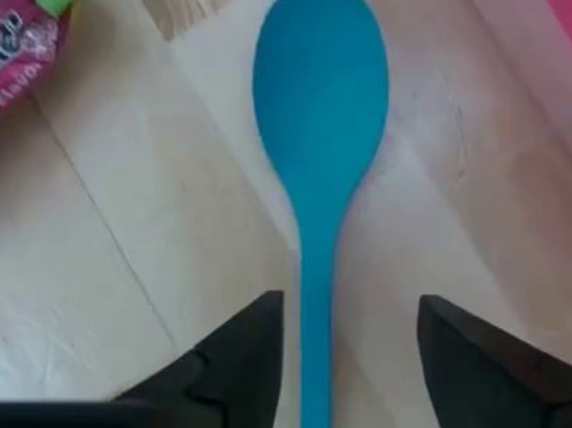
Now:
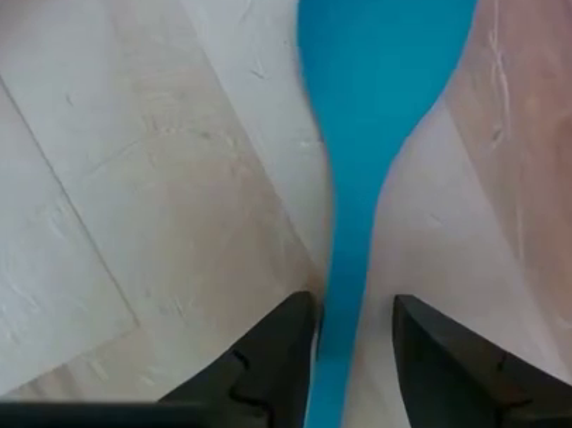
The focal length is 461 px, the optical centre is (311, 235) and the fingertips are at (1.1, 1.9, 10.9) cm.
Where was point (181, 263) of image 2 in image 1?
[209, 296]
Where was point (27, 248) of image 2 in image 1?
[92, 293]
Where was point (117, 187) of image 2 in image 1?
[158, 238]
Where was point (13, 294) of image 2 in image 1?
[82, 331]
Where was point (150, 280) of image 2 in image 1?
[186, 311]
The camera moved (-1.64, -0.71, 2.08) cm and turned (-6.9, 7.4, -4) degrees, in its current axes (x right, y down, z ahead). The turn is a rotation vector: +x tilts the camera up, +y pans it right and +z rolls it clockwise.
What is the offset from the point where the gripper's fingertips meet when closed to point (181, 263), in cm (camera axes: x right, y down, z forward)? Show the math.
Same point in image 1: (209, 296)
Lens distortion: small
Without the rotation = (209, 296) rotated by (6.9, -7.4, 4) degrees = (143, 232)
Shift in x = 143 − 181 = -38 px
Pixels from centre = 143 − 311 = -168 px
Depth = (focal length × move right − pixels from centre × move ahead) / shift = (461 × (-1.64) − (-168) × 2.08) / (-38) = (-756.04 − (-349.44)) / (-38) = -406.6 / (-38) = 10.7 cm
Right of the camera = (x − centre x) × depth / focal length = (181 − 311) × 10.7 / 461 = -3.0 cm
Down from the camera = (y − centre y) × depth / focal length = (263 − 235) × 10.7 / 461 = 0.6 cm
Offset = (right, down, depth) − fingertips = (-3.0, 0.6, 10.7) − (1.1, 1.9, 10.9) = (-4.1, -1.3, -0.2) cm
Would the fingertips close on that exact spot? maybe
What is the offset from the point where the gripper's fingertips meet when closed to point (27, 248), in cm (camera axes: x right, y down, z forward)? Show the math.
Same point in image 1: (92, 293)
Lens distortion: small
Without the rotation = (92, 293) rotated by (6.9, -7.4, 4) degrees = (14, 221)
Shift in y = 221 − 248 = -27 px
Pixels from centre = 221 − 235 = -14 px
Depth = (focal length × move down − pixels from centre × move ahead) / shift = (461 × (-0.71) − (-14) × 2.08) / (-27) = (-327.31 − (-29.12)) / (-27) = -298.19 / (-27) = 11.0 cm
Right of the camera = (x − centre x) × depth / focal length = (27 − 311) × 11.0 / 461 = -6.8 cm
Down from the camera = (y − centre y) × depth / focal length = (248 − 235) × 11.0 / 461 = 0.3 cm
Offset = (right, down, depth) − fingertips = (-6.8, 0.3, 11.0) − (1.1, 1.9, 10.9) = (-7.9, -1.6, 0.1) cm
Would the fingertips close on that exact spot? no
